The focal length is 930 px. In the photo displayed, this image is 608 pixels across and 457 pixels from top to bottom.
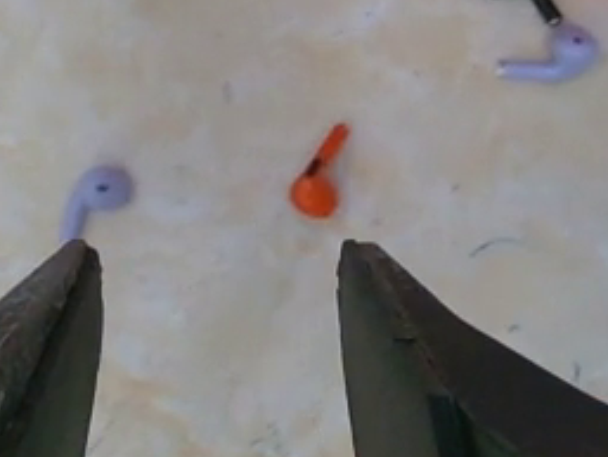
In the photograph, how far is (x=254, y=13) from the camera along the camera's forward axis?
31.8 centimetres

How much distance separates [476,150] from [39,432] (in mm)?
238

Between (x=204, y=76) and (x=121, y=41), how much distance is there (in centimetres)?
3.2

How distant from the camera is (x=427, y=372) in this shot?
9.4 centimetres

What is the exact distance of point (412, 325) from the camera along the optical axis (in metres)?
0.107

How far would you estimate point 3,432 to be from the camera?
85 millimetres

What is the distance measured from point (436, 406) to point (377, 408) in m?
0.027

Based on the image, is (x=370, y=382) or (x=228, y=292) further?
(x=228, y=292)

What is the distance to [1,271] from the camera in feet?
1.047

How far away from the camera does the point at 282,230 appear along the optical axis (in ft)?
1.039

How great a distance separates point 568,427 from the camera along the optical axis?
0.259 ft

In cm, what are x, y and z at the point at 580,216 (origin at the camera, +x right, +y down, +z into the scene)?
(9.1, -0.4, 31.4)

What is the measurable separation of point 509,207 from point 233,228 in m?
0.093

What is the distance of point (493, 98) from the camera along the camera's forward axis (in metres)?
0.315

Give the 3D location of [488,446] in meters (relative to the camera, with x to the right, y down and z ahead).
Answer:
(0.014, 0.016, 0.072)

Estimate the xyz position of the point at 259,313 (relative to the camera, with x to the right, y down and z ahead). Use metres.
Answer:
(-0.015, 0.028, 0.316)

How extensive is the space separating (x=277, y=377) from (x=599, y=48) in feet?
0.507

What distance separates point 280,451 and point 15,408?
233 millimetres

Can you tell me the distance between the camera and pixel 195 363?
1.038 feet
